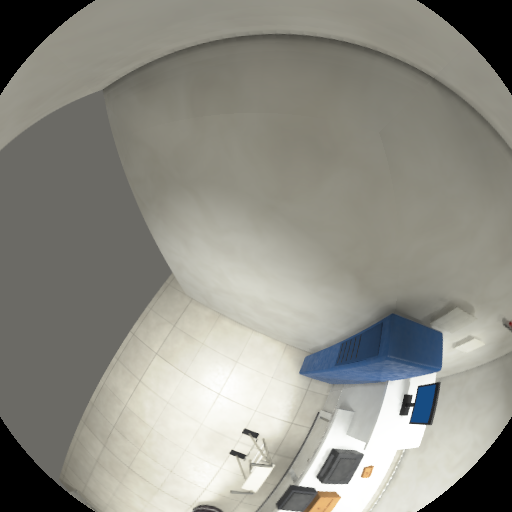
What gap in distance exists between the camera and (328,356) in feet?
5.32

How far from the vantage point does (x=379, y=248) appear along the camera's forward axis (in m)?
0.76

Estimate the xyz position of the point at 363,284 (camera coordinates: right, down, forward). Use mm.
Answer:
(664, 176, 982)

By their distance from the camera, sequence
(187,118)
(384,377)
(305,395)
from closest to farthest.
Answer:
(187,118) < (384,377) < (305,395)

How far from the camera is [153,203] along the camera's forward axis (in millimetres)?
1352

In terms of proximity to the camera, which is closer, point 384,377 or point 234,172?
point 234,172

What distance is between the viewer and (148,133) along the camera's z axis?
2.644 feet

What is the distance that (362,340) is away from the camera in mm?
1103

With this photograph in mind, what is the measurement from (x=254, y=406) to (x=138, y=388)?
6.184 feet

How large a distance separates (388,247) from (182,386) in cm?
303.4

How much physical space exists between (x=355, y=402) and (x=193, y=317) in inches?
107.09

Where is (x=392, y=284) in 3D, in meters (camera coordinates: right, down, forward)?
(0.811, 0.169, 0.863)

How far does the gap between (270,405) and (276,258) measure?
2.35 m

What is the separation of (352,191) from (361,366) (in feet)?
3.79

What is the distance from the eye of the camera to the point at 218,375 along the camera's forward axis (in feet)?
7.54

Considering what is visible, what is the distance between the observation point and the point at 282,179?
748 millimetres

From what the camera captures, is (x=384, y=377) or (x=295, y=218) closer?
(x=295, y=218)

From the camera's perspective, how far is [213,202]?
3.430 feet

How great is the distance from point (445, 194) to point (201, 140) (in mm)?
1113

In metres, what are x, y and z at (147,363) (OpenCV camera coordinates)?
(-1.783, 1.766, 2.258)

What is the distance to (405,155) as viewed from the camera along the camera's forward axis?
418mm

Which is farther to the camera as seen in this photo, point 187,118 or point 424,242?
point 187,118

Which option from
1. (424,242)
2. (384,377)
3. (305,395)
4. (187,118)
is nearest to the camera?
(424,242)
